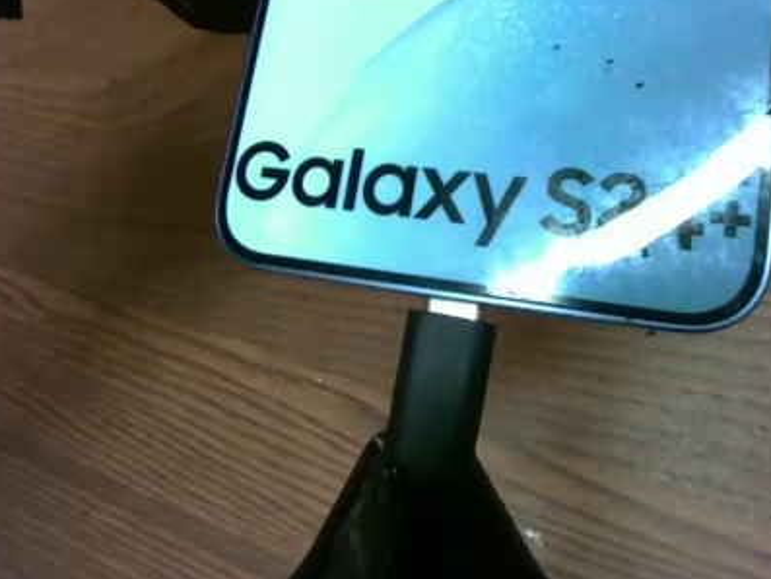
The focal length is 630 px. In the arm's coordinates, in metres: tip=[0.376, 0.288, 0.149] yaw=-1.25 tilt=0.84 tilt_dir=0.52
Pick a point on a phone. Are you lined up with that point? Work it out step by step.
Phone: pixel (505, 148)
Where the gripper would land if it went straight down: (527, 491)
Offset right in the picture ~ 0.015 m (as if seen from straight overhead; perspective puts the point's pixel left of the landing spot)
Offset up in the picture ~ 0.039 m
Picture right, in the arm's axes = (cos(yaw), sin(yaw)) = (cos(-1.25), sin(-1.25)) = (0.315, -0.949)
Picture up, in the arm's axes = (-sin(yaw), cos(yaw)) = (0.949, 0.315)
Move = offset right * picture right + offset up * picture up = 0.015 * (0.315, -0.949) + 0.039 * (0.949, 0.315) = (0.042, -0.002) m
New position = tip + move = (0.376, 0.288) + (0.042, -0.002) = (0.418, 0.286) m
Distance to move = sqrt(0.042**2 + (-0.002)**2) = 0.042 m
Lined up (within 0.02 m)? 0.042 >= 0.02, so no
